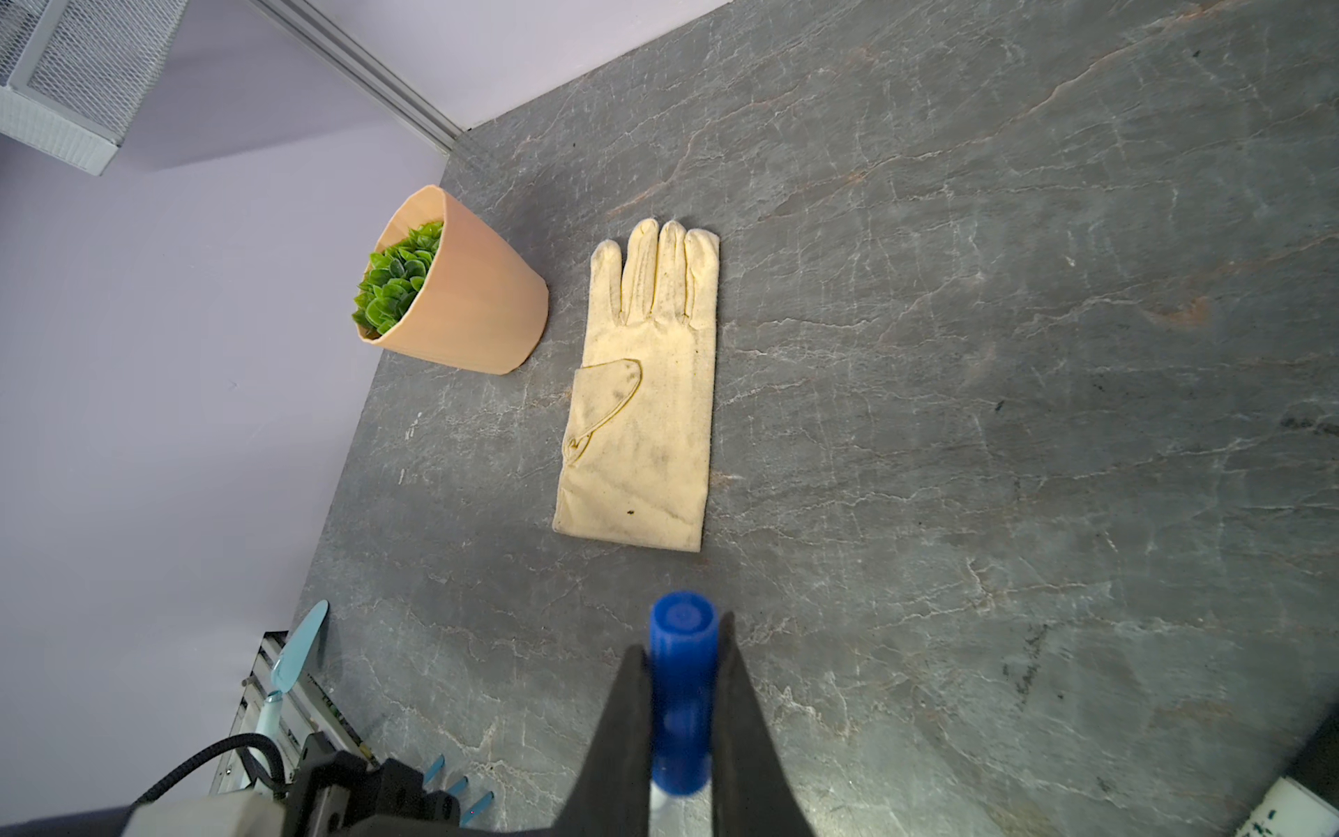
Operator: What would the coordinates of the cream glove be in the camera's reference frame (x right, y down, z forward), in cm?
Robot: (-2.9, 1.2, 35.4)
